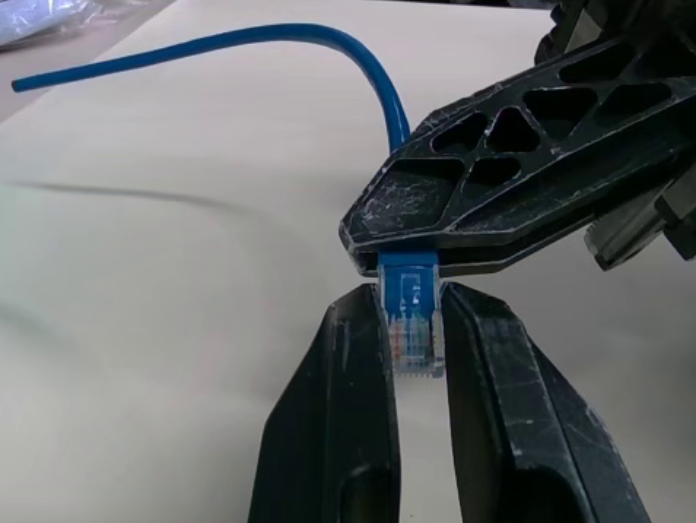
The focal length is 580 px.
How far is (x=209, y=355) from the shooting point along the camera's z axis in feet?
0.638

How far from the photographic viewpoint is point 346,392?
70 mm

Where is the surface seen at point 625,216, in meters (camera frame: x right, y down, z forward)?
(0.063, -0.010, 0.128)

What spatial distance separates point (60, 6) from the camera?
0.424 metres

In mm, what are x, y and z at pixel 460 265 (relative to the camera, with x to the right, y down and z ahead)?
(21, 1, 106)

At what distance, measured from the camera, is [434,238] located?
0.100 metres

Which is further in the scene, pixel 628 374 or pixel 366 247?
pixel 628 374

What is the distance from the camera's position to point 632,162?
0.104 meters

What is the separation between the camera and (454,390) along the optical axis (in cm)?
8.3

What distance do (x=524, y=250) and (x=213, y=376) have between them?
11.9 cm

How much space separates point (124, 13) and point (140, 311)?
404 mm

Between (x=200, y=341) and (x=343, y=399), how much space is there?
14.1cm

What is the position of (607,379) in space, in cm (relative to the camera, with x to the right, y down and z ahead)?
(8.5, 3.8, 18.4)

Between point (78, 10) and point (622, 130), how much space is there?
1.473 ft

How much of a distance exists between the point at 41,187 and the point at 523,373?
274 mm

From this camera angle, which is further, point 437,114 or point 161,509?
point 161,509

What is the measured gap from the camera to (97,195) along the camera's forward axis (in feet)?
0.903

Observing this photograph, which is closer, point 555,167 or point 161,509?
point 555,167

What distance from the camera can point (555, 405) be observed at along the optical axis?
0.067m

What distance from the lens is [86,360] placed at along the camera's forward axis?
7.62 inches

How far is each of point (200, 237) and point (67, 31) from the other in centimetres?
31.1

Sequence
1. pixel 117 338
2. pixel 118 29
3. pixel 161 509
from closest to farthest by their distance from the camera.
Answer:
pixel 161 509 → pixel 117 338 → pixel 118 29

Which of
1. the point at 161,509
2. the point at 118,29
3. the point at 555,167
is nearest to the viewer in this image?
the point at 555,167
